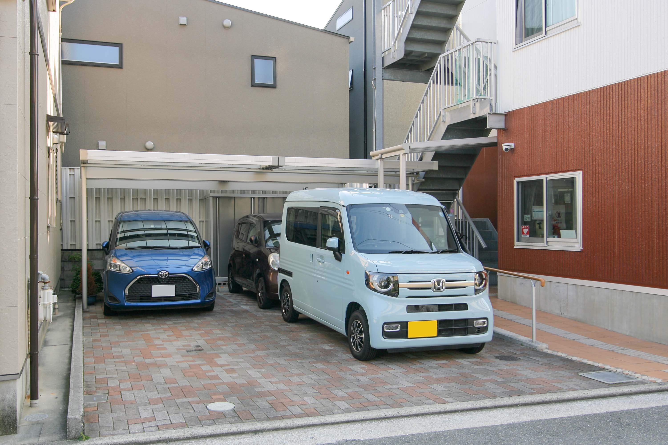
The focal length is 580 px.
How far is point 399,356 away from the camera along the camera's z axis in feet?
22.8

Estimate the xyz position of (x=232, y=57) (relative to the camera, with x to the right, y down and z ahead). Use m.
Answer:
(-2.64, -4.29, 14.92)

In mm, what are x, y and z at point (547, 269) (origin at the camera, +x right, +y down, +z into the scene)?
(3589, 785, 9711)

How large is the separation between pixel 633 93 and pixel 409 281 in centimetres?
453

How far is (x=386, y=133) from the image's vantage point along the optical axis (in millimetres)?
16812

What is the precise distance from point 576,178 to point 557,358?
11.3 feet

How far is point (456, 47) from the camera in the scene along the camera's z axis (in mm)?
12695

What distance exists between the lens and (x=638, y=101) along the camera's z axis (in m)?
8.06

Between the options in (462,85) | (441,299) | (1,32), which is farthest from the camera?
(462,85)

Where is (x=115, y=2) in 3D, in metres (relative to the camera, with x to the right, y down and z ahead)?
(-5.24, -5.27, 13.83)

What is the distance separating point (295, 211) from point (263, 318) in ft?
6.03

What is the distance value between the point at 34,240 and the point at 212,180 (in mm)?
6307

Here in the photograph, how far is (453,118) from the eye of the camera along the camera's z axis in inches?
456

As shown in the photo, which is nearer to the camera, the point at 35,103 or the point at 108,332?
the point at 35,103

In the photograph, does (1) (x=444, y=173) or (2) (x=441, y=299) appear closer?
(2) (x=441, y=299)

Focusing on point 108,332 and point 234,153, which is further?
point 234,153

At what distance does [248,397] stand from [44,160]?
4644 millimetres

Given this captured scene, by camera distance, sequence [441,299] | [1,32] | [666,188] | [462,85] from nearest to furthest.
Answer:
1. [1,32]
2. [441,299]
3. [666,188]
4. [462,85]

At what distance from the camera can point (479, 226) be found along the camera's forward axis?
14.7 metres

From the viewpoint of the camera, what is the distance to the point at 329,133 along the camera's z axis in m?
15.8

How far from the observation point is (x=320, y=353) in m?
7.01

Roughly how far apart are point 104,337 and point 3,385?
3423mm

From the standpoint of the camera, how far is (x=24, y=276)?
4836 millimetres
